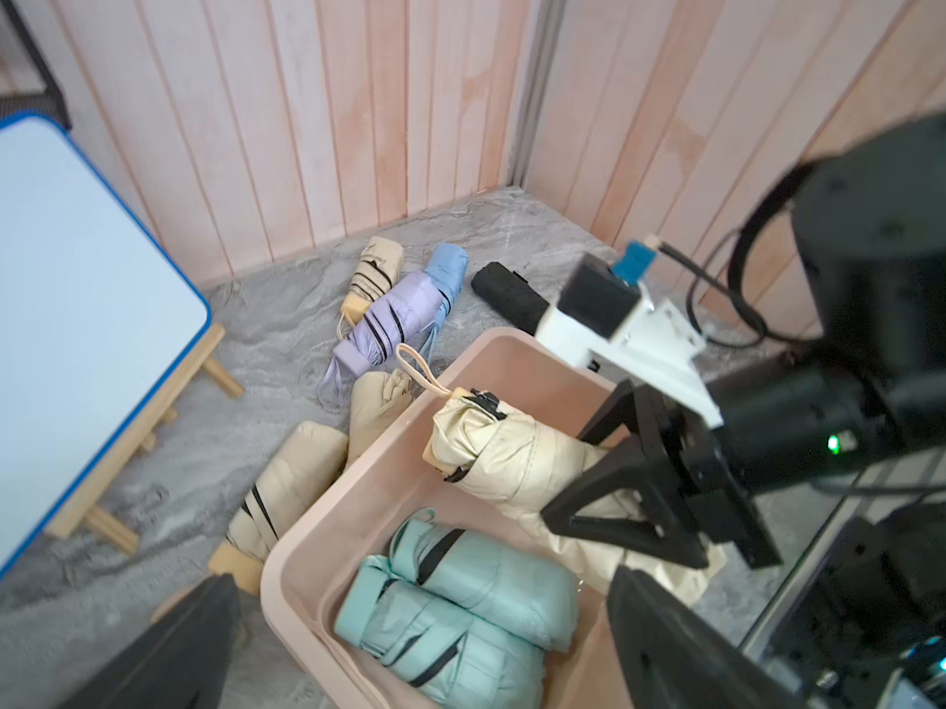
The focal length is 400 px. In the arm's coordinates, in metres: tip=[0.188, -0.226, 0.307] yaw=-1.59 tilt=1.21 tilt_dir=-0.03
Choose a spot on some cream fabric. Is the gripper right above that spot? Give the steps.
Cream fabric: at (305, 464)
Where the gripper would land: (413, 700)
Error right in the image ≈ -0.108 m
Error up in the image ≈ 0.168 m
Image right, in the arm's axes = (cos(yaw), sin(yaw)) = (cos(-1.59), sin(-1.59)) = (-0.019, -1.000)
Image up, in the arm's axes = (-sin(yaw), cos(yaw)) = (1.000, -0.019)
Move = error right · image right + error up · image up = -0.108 · (-0.019, -1.000) + 0.168 · (1.000, -0.019) = (0.170, 0.105) m
Target = tip + move = (0.188, -0.226) + (0.170, 0.105) = (0.358, -0.121) m
Length of the move = √(0.170² + 0.105²) = 0.200 m
Lined up (within 0.02 m)? 0.200 ≥ 0.02, so no
